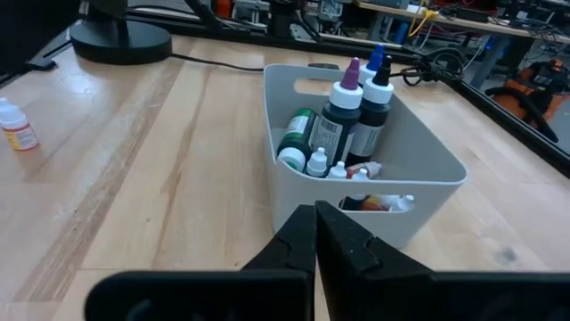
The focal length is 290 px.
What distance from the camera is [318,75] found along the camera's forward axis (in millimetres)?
333

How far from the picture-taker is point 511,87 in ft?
7.62

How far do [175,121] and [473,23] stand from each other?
2501 mm

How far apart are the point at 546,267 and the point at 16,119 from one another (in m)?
0.48

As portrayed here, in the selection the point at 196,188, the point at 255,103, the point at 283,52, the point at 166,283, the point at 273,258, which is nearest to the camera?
the point at 166,283

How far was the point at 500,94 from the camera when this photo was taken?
7.880 ft

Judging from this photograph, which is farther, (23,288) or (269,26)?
(269,26)

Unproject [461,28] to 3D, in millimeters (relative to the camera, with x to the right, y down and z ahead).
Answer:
(1288, -980, 2118)

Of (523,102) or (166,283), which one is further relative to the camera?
(523,102)

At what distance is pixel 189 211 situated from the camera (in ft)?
0.80

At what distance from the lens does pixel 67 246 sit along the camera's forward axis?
0.20 meters

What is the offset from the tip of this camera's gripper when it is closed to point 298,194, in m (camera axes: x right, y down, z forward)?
(-0.003, 0.003, 0.085)

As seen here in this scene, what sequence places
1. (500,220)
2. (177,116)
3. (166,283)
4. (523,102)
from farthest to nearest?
(523,102) > (177,116) > (500,220) > (166,283)

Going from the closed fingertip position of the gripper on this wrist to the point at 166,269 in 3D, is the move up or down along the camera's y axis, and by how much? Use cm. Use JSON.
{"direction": "down", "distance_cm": 5.6}

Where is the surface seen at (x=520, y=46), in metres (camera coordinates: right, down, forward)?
(2.503, -1.236, 3.084)

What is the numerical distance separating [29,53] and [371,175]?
1.023ft

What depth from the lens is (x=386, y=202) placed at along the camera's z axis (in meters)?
0.22

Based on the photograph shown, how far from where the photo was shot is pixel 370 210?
224mm

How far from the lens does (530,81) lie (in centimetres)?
224.4

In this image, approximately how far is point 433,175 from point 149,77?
0.40 m

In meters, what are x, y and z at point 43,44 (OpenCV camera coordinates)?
(-0.191, -0.092, 0.226)

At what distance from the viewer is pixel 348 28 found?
2272mm

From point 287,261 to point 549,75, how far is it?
296.3 centimetres

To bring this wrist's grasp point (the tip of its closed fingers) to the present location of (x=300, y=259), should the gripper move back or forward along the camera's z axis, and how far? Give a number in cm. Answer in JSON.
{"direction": "back", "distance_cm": 4.6}

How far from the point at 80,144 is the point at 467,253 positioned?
379mm

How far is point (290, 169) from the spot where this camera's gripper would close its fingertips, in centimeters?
7.8

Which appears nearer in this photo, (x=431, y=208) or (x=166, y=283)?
(x=166, y=283)
